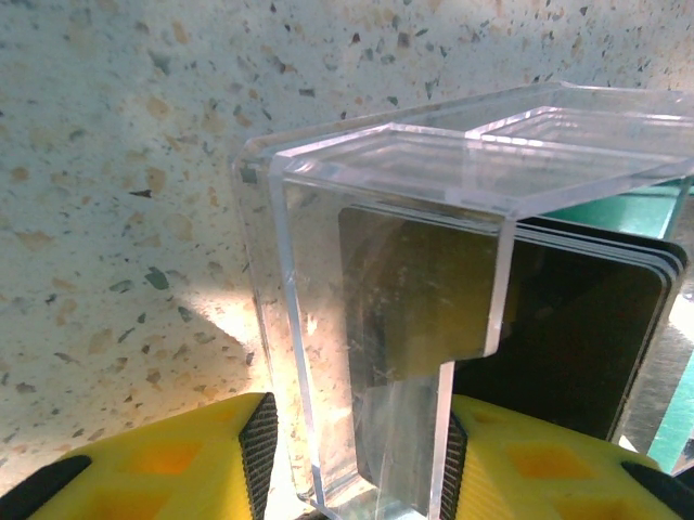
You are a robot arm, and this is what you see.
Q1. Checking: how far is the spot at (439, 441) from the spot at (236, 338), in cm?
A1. Close to 4.6cm.

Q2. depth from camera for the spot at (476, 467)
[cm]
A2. I'd estimate 6.2cm.

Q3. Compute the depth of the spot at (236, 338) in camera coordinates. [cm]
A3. Roughly 9.1cm.

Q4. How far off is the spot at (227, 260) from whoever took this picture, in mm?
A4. Its depth is about 83mm.

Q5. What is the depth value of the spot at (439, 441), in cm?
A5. 7.7cm from the camera.

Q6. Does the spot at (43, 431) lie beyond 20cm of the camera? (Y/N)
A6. N

